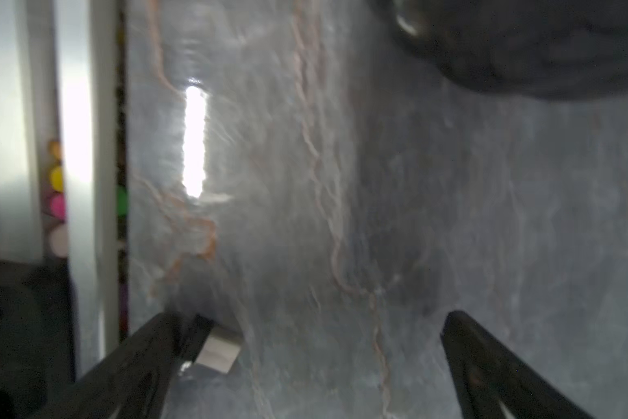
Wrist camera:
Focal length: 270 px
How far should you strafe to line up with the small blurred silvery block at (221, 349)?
Left: 3.0 centimetres.

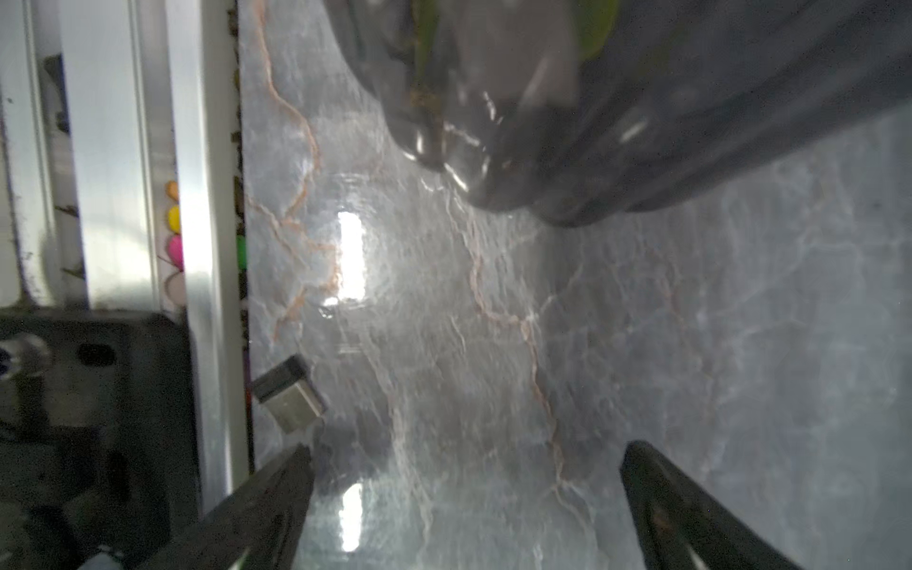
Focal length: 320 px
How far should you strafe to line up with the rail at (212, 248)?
Left: 7.5 centimetres.

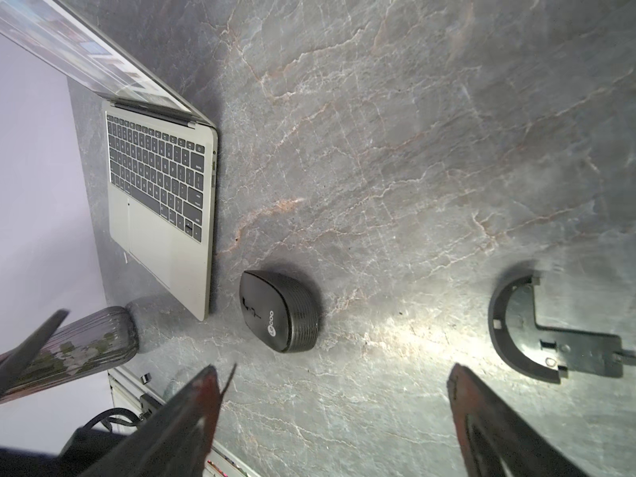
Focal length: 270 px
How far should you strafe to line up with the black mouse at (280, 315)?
Left: 4.3 centimetres.

